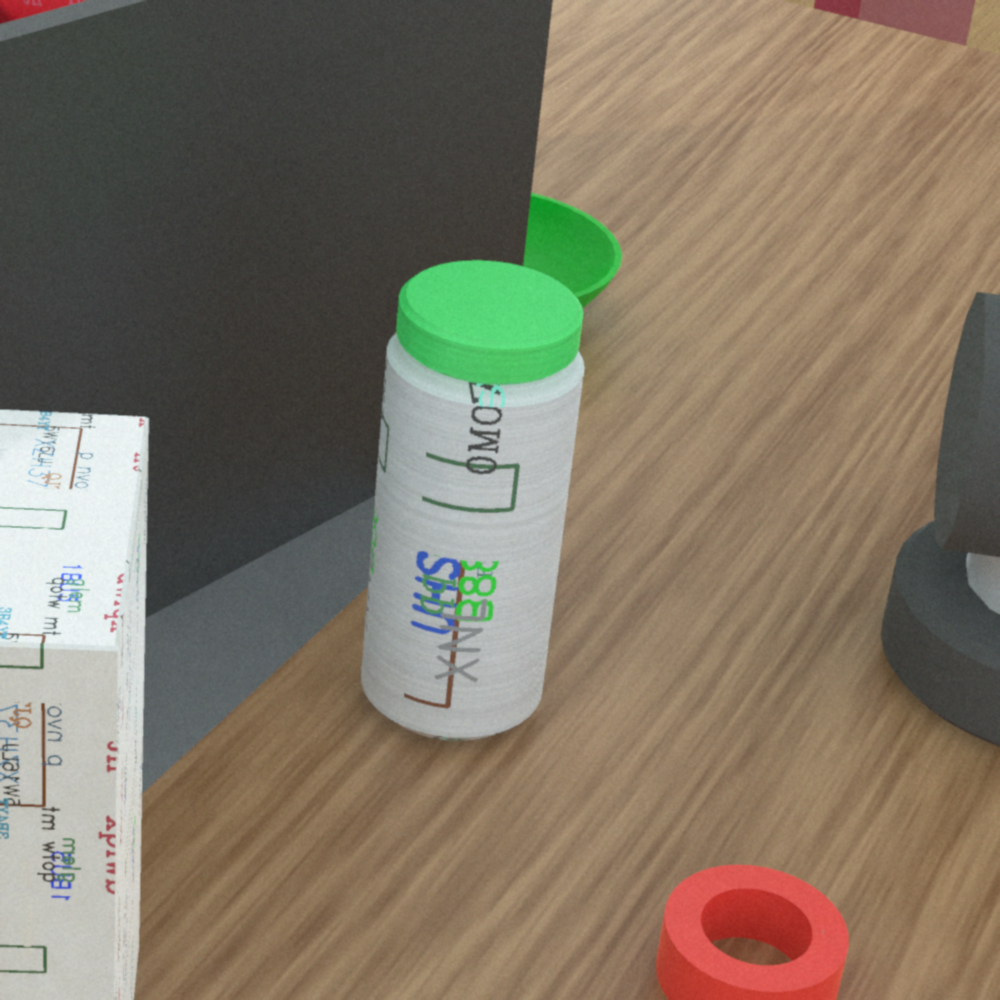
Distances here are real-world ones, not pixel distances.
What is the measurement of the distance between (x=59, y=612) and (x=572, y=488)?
417mm

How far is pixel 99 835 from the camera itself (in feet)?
1.657

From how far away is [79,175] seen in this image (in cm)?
67.6

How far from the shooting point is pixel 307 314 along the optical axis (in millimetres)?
790

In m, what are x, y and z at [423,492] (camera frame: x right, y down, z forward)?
(-0.023, -0.002, 0.694)

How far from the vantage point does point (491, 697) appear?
73.2 centimetres

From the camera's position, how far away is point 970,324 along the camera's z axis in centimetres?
77.5

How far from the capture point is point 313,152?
757mm

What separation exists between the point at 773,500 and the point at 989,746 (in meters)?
0.158

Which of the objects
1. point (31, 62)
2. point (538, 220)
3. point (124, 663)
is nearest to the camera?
point (124, 663)

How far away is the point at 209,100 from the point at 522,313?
11.9 centimetres

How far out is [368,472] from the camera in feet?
2.815

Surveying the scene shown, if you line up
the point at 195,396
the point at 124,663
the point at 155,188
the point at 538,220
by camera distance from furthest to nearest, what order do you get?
the point at 538,220, the point at 195,396, the point at 155,188, the point at 124,663

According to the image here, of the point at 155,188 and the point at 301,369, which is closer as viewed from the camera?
the point at 155,188

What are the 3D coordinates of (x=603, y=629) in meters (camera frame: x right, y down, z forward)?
(0.036, 0.045, 0.808)

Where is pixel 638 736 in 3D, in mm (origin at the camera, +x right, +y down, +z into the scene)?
(45, 77, 757)

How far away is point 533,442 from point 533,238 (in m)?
0.367

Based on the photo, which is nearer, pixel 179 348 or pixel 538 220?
pixel 179 348

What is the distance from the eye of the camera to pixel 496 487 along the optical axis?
2.261ft

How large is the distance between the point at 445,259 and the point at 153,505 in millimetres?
151

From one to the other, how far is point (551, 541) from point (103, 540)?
0.747 ft

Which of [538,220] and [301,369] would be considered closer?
[301,369]

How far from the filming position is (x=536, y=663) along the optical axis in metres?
0.740
